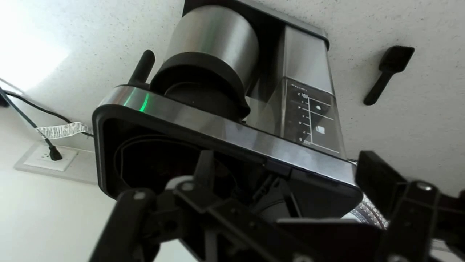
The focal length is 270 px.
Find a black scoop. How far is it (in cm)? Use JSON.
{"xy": [389, 68], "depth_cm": 47.9}
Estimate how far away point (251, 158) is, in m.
0.233
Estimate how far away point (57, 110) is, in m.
0.745
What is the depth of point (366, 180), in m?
0.150
